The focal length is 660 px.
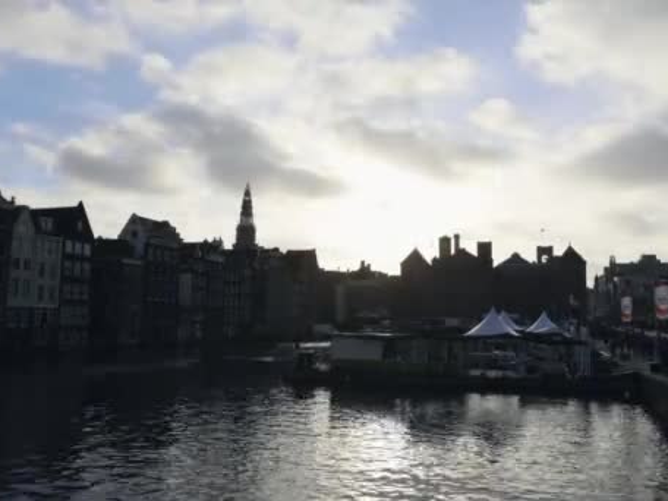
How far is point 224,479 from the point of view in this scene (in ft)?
84.1

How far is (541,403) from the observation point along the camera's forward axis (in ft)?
157

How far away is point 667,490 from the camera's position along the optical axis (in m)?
24.2

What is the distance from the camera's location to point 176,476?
25877 millimetres

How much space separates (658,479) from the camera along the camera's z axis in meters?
25.7

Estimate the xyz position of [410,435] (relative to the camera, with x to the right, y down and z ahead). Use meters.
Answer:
(4.12, 9.91, 35.04)

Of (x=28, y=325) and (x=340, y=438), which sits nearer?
(x=340, y=438)

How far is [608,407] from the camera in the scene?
45.5m

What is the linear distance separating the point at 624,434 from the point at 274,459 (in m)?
19.7

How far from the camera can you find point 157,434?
33.8m

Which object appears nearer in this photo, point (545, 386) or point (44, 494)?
point (44, 494)

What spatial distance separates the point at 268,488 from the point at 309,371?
3536 cm

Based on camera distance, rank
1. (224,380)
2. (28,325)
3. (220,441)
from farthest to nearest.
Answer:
(28,325) → (224,380) → (220,441)

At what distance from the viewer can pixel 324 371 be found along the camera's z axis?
59878 millimetres

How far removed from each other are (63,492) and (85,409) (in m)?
18.4

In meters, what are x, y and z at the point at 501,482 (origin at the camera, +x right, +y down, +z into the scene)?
(6.53, 9.03, 25.34)

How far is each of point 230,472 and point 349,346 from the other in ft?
120

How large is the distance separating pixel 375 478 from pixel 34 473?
13100mm

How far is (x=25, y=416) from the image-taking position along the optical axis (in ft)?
122

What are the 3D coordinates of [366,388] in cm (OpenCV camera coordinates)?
(290, 1209, 5739)

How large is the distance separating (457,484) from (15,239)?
7096 centimetres

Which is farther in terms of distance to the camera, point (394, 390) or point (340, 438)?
point (394, 390)

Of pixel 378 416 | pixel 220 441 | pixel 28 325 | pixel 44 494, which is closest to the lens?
pixel 44 494
